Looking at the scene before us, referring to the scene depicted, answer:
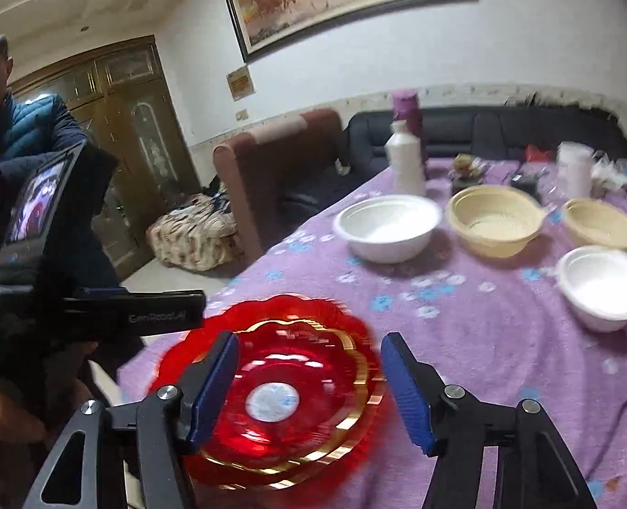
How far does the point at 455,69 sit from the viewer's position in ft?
4.225

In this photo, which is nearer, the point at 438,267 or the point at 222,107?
the point at 438,267

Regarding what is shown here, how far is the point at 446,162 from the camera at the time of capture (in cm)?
71.1

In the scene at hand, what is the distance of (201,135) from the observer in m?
2.917

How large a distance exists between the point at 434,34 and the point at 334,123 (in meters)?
0.946

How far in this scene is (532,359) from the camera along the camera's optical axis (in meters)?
0.187

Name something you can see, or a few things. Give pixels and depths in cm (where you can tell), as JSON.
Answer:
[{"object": "white bottle", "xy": [404, 159], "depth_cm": 49.1}, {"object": "large white bowl", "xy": [385, 228], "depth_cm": 43.4}, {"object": "purple flowered table", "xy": [486, 336], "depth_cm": 22.9}, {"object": "man", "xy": [1, 139]}, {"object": "purple flask", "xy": [406, 107], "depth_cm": 54.8}, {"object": "small white bowl", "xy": [605, 286]}]

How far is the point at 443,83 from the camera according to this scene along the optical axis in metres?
1.386

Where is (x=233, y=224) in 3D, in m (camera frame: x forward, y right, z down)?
(1.580, -0.459, -0.174)

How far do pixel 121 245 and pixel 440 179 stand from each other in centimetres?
303.9

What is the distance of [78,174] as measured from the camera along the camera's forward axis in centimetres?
10.1

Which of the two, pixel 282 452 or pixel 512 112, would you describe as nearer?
pixel 282 452

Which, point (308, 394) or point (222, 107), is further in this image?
point (222, 107)

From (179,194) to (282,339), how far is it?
10.844ft

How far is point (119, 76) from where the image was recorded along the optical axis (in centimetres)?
214.8

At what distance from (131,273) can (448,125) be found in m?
3.113

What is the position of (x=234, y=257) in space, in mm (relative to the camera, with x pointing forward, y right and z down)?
(1682, -481, 14)

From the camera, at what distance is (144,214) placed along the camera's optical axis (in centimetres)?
273.1
